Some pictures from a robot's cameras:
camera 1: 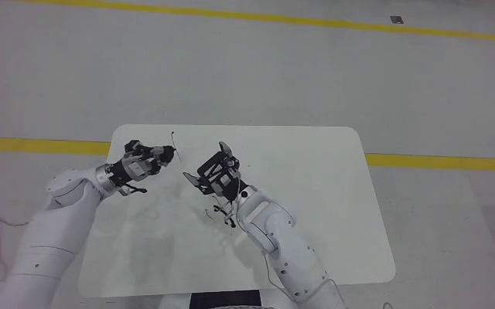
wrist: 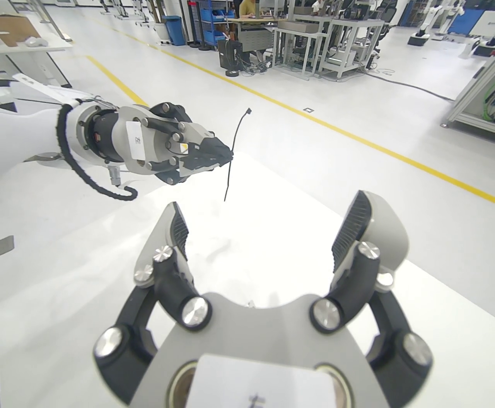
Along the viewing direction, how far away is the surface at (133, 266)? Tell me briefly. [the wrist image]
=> About 0.34 m.
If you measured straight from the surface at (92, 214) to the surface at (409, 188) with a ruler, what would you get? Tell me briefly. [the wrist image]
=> 2.42 m or so.
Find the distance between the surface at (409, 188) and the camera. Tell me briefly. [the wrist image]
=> Estimated at 1.48 m.
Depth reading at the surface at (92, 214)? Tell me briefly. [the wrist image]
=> Approximately 1.14 m.
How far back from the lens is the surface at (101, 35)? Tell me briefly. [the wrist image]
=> 4.62 m.
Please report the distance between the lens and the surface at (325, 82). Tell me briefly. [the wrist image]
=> Roughly 3.19 m.
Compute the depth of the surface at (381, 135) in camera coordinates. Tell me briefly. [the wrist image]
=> It's about 2.04 m away.
